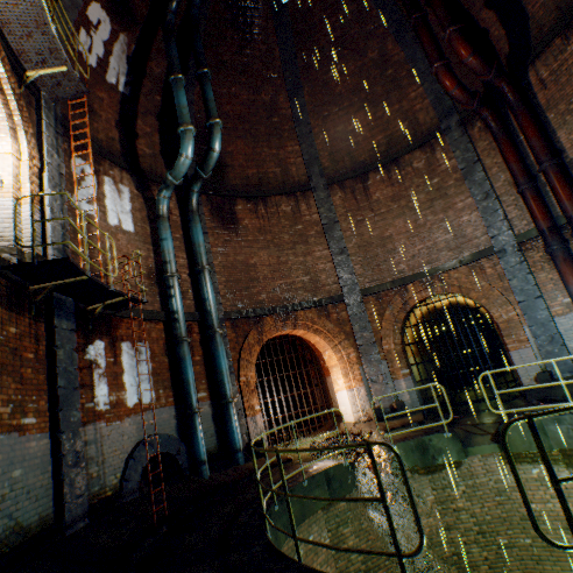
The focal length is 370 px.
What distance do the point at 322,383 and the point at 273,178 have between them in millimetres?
9172

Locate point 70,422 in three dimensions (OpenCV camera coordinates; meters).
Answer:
(-4.04, 2.52, 6.90)

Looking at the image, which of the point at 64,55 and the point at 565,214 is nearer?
the point at 64,55

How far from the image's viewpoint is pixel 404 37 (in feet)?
46.3

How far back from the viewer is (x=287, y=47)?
1512cm

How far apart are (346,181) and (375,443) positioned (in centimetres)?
1352

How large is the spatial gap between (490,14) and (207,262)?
12.4 m

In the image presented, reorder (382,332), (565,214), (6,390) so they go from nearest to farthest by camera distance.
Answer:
(6,390) < (565,214) < (382,332)

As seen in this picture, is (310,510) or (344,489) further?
(344,489)

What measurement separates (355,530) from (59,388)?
292 inches

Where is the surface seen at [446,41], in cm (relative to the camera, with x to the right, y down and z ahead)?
(478, -736, 1113)

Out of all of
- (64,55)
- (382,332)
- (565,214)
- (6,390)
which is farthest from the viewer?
(382,332)

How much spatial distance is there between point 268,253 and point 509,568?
1140 centimetres

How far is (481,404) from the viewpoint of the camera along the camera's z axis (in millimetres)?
14417

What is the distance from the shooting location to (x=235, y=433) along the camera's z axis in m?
10.9

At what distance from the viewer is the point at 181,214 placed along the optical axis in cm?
1310

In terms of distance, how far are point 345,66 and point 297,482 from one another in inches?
608

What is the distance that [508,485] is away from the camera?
949 cm

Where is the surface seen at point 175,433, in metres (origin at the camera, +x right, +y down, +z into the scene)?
(-3.02, 3.96, 10.06)

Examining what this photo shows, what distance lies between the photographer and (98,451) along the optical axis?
7.77 m

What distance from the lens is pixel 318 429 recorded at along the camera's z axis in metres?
15.7

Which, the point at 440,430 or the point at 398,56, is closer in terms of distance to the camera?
the point at 440,430

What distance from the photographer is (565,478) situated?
10.2 feet
